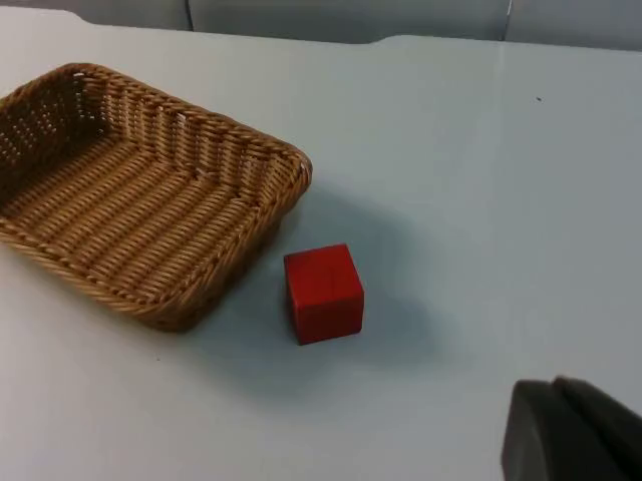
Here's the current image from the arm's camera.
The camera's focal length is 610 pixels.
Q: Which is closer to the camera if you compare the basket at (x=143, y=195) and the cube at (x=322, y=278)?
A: cube
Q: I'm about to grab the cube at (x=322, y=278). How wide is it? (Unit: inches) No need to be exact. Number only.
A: 2
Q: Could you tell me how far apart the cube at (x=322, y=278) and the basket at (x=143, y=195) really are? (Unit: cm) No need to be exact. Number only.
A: 21
